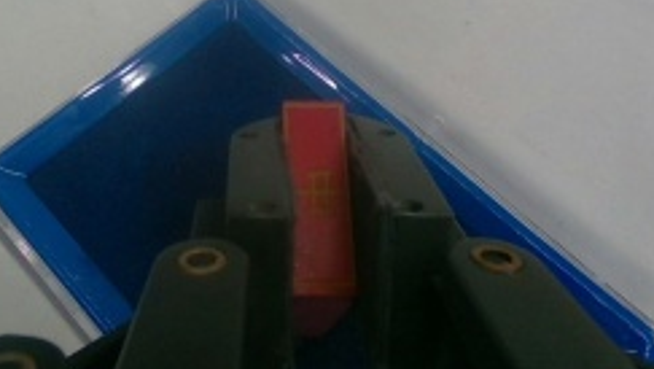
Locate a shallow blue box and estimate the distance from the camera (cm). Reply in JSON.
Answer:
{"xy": [135, 146], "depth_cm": 13.5}

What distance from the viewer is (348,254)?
9.3 centimetres

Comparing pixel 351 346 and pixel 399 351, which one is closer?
pixel 399 351

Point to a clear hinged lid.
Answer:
(550, 1)

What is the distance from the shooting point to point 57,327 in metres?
0.132

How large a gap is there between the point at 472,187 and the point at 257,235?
2.92 inches

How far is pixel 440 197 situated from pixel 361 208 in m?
0.012

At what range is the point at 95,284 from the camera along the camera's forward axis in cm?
12.2

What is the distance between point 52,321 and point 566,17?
169 millimetres

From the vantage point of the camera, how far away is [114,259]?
0.409 feet

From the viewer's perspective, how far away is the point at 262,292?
8.0 centimetres

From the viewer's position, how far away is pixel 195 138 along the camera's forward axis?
13.8 cm

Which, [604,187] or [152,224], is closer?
[152,224]

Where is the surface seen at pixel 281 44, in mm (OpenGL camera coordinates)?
(-12, 36, -149)

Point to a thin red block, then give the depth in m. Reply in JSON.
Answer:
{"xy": [318, 203], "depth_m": 0.096}

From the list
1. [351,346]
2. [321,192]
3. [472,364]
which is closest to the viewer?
[472,364]

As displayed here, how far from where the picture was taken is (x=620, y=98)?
176 mm

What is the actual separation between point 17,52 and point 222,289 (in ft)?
0.423

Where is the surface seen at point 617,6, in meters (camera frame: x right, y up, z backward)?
(0.090, 0.056, -0.188)

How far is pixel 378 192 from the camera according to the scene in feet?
0.268
